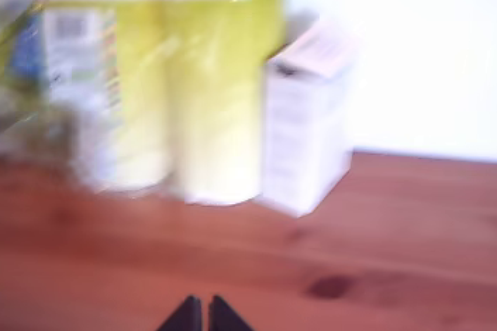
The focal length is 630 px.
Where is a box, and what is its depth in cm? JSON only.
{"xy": [307, 150], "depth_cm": 59.4}
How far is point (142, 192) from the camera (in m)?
0.680
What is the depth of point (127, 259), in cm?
59.2
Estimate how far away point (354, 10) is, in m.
0.637
